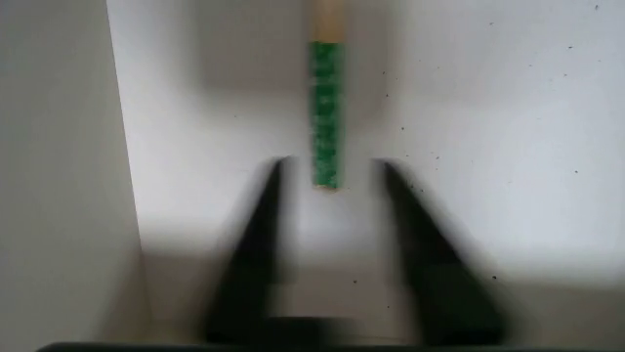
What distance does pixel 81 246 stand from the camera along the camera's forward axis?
5.99 inches

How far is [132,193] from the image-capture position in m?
0.19

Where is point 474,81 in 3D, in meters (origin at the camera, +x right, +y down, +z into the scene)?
(0.083, -0.048, 0.161)

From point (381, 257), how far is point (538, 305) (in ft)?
0.35

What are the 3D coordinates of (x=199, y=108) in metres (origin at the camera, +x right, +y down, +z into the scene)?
(-0.060, -0.036, 0.171)

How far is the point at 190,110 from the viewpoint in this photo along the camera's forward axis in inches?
6.75

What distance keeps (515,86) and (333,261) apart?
138 mm

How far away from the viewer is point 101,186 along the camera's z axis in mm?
162

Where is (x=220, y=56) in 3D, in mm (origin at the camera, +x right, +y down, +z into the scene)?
(-46, -61, 162)

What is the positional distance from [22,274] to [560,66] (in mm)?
256

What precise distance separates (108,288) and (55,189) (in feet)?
0.22

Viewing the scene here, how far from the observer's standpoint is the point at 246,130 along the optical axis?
17.4cm

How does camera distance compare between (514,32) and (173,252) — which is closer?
(514,32)

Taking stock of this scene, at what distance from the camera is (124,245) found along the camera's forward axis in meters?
0.18

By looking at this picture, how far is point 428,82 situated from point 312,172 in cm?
7.6

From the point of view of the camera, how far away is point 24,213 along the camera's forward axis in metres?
0.12

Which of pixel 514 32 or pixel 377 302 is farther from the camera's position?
pixel 377 302

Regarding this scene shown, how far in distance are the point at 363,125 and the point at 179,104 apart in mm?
100

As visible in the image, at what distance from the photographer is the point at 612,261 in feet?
0.62

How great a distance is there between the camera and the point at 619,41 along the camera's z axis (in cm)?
15.4
